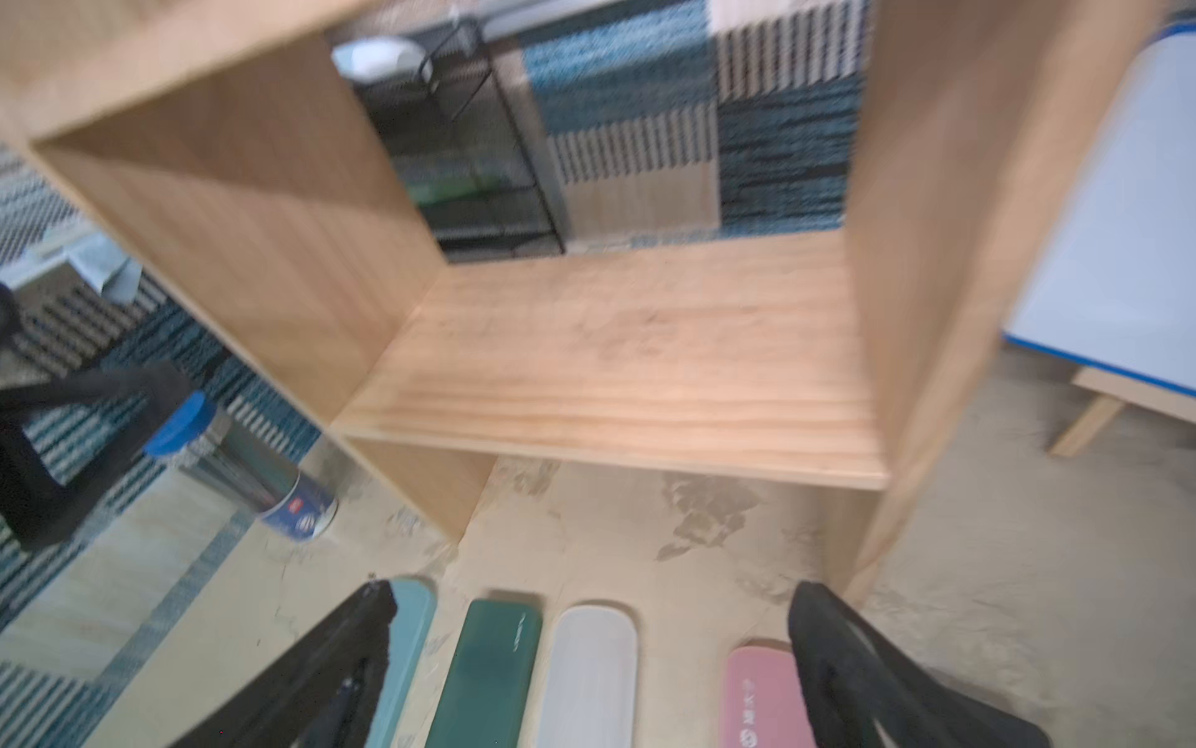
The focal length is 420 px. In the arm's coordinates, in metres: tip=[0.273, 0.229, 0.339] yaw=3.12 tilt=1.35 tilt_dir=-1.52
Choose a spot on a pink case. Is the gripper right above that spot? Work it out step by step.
Pink case: at (766, 720)
Going straight down, the gripper lands: below the picture
Error right in the picture ≈ 0.045 m
Error up in the picture ≈ 0.045 m
Picture right, in the arm's axes = (cos(yaw), sin(yaw)) = (cos(3.12), sin(3.12)) = (-1.000, 0.022)
Picture up, in the arm's axes = (-sin(yaw), cos(yaw)) = (-0.022, -1.000)
Move = error right · picture right + error up · picture up = 0.045 · (-1.000, 0.022) + 0.045 · (-0.022, -1.000) = (-0.046, -0.044) m
New position = tip + move = (0.273, 0.229) + (-0.046, -0.044) = (0.227, 0.185) m
Length of the move = √((-0.046)² + (-0.044)²) = 0.064 m
Lined up (within 0.02 m)? 0.064 ≥ 0.02, so no
